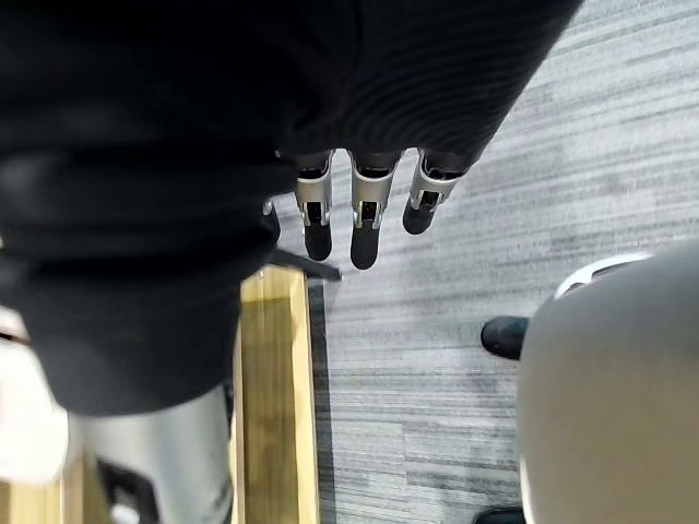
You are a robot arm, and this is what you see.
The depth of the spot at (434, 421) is 54.7 cm.
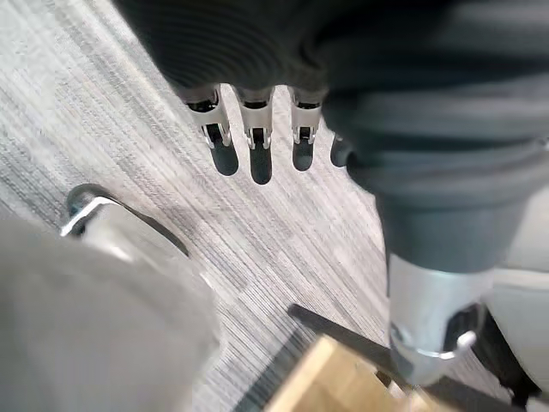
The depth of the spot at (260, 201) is 51.8 cm.
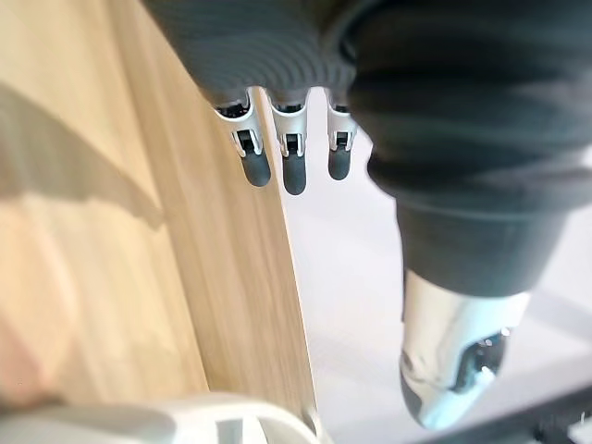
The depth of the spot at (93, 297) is 10.3 cm.
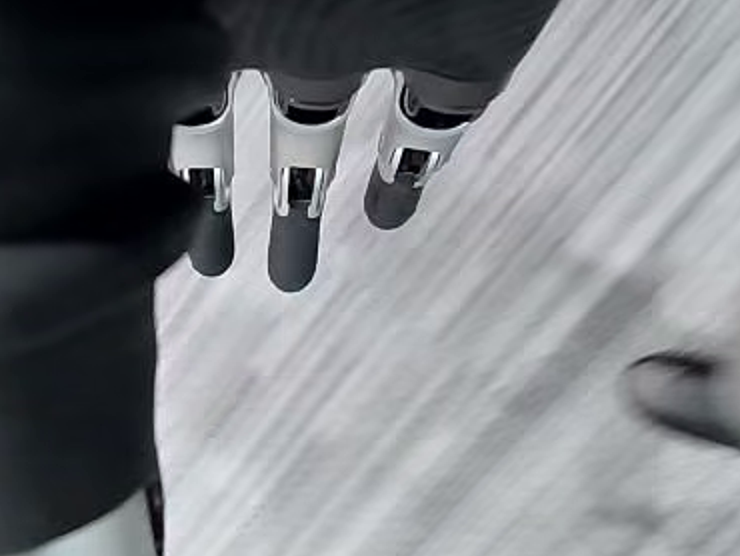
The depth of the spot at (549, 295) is 57.0 cm.
